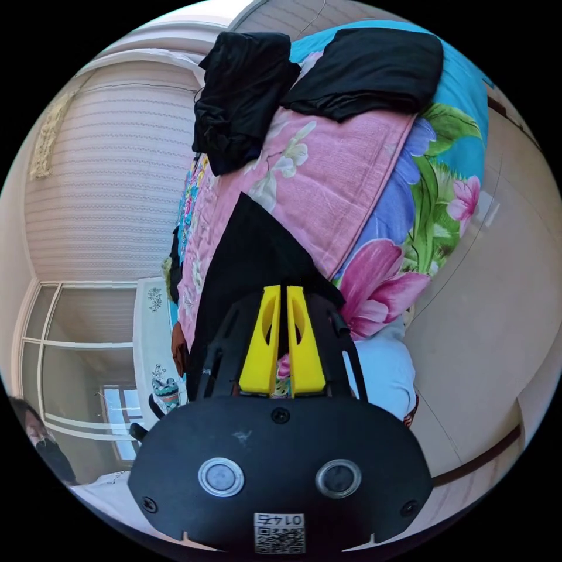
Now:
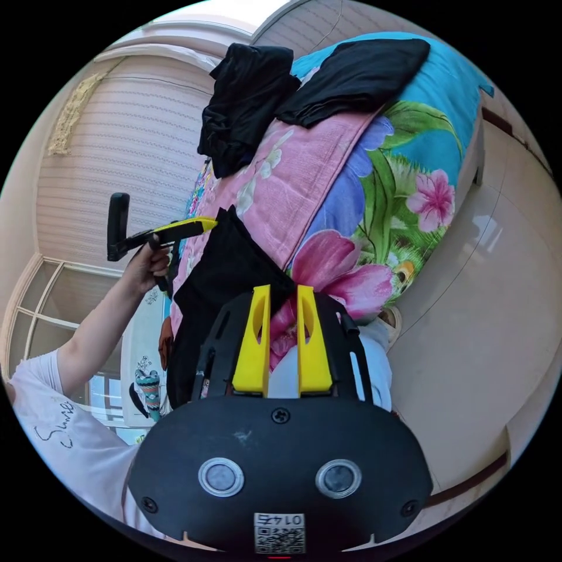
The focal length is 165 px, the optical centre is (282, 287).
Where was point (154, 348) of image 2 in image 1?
[167, 356]
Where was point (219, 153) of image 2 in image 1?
[220, 149]
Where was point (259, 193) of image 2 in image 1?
[285, 194]
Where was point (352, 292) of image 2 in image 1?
[394, 299]
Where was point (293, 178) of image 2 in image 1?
[331, 179]
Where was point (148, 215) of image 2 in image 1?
[141, 222]
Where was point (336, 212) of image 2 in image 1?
[389, 220]
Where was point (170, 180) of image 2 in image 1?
[158, 182]
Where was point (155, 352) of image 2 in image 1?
[169, 359]
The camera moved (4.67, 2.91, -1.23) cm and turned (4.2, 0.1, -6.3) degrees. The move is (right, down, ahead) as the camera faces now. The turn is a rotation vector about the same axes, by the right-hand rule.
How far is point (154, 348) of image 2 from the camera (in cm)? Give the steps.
Same point in image 1: (167, 356)
Lens distortion: too large to triangulate
Depth ≈ 123.7 cm
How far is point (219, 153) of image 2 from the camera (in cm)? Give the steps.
Same point in image 1: (220, 149)
Lens distortion: too large to triangulate
Depth ≈ 27.9 cm
